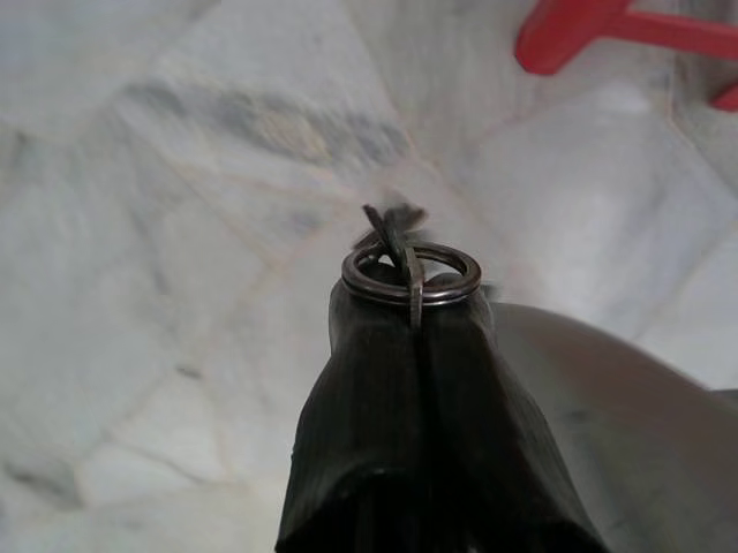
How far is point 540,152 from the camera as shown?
0.655 meters

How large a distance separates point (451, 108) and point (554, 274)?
0.900ft

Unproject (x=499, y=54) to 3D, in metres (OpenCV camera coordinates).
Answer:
(0.177, -0.309, 0.649)

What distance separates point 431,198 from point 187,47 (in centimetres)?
39.6

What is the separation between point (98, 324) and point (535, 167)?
2.124 feet

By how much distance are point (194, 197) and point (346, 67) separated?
276mm

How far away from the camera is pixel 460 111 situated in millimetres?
649

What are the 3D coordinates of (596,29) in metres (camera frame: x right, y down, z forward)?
(0.262, -0.289, 0.542)

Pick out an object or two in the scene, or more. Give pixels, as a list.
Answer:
- metal key ring (412, 271)

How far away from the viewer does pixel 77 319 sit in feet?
2.106

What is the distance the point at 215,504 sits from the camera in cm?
65.0

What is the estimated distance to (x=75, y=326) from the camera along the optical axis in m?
0.642

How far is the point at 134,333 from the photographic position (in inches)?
25.27

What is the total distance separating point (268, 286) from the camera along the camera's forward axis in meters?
0.642

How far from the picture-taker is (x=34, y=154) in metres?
0.639
